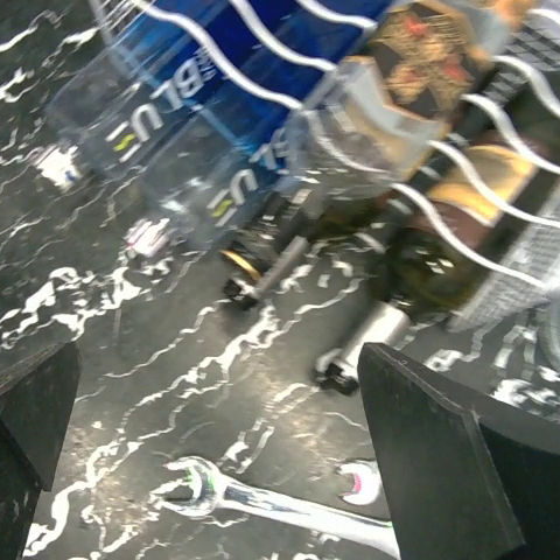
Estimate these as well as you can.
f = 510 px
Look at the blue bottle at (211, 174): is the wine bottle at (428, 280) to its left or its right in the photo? right
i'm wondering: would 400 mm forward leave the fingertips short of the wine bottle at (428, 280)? no
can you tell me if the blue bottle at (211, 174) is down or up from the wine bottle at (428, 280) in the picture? up
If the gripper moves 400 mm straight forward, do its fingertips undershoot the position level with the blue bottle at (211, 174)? no
